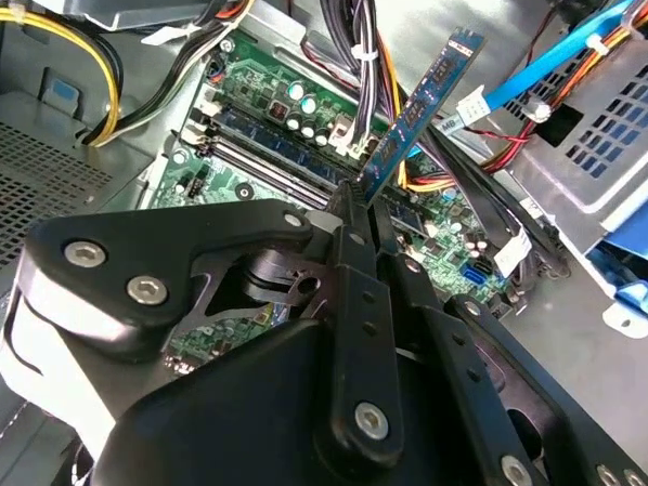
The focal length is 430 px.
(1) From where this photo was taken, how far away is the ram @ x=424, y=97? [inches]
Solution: About 5.8 in.
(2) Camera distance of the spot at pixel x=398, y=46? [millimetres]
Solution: About 237 mm from the camera.
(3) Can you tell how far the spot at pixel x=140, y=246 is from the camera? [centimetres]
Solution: 8.1 cm, roughly.
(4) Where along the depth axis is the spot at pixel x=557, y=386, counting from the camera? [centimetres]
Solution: Roughly 10.3 cm.
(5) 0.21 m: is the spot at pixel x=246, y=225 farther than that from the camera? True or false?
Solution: False.
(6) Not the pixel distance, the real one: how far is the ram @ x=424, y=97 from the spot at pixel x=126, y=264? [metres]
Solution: Straight line: 0.113 m.
